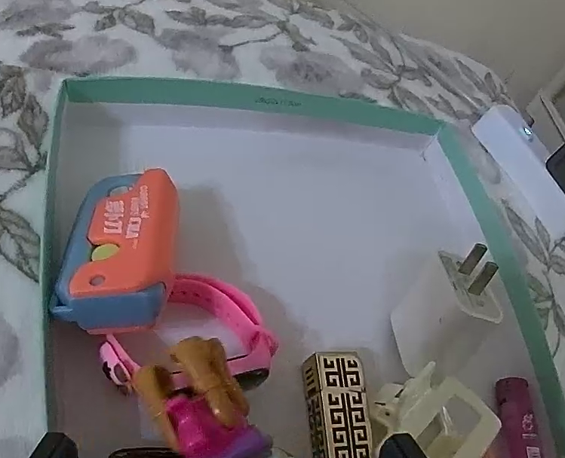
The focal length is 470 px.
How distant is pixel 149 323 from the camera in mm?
147

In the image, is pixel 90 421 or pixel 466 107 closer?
pixel 90 421

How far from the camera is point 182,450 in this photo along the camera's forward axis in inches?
4.40

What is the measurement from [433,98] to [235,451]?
0.348 meters

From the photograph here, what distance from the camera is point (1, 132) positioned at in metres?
0.209

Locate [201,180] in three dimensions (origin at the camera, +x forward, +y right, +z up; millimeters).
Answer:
(228, -39, 25)

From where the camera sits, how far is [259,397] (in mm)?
174

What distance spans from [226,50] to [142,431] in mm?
255

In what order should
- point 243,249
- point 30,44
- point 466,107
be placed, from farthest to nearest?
point 466,107 → point 30,44 → point 243,249

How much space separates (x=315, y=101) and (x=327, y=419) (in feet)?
0.570

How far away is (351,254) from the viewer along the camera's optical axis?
9.19 inches

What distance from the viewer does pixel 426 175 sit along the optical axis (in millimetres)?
299

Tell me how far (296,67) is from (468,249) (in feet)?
0.561

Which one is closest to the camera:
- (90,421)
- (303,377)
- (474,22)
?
(90,421)

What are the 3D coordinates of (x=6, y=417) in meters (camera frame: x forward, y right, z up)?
(0.137, -0.100, -0.066)

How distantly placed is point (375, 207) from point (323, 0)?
0.928 feet

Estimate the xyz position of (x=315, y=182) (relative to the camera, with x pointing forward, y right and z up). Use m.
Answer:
(0.254, 0.018, 0.026)

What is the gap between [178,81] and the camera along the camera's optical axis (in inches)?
8.89

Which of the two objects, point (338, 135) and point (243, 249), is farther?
point (338, 135)

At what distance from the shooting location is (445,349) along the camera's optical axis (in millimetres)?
179

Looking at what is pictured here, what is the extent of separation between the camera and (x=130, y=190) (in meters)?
0.178

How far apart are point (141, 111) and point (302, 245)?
0.355ft

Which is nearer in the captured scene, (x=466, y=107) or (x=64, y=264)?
(x=64, y=264)
